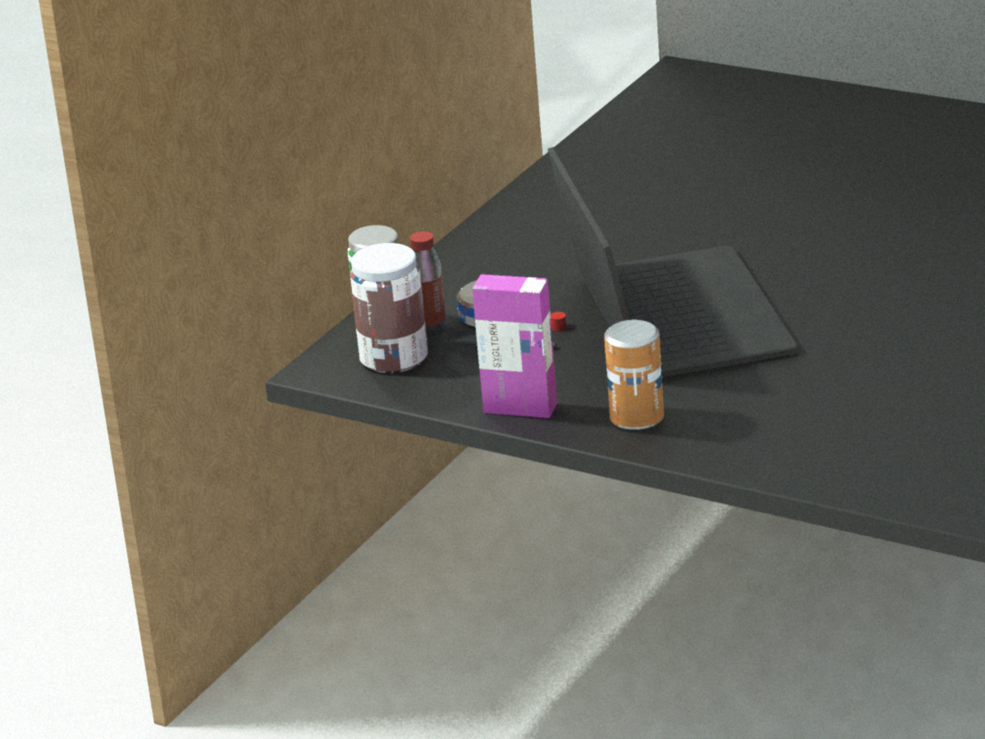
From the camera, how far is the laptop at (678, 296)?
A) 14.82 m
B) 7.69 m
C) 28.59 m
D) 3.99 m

D) 3.99 m

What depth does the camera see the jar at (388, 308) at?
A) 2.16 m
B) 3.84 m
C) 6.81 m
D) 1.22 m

B) 3.84 m

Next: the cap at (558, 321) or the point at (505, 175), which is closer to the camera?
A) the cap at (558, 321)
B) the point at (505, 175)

A) the cap at (558, 321)

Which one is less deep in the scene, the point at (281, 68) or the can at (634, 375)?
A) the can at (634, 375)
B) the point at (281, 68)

A) the can at (634, 375)

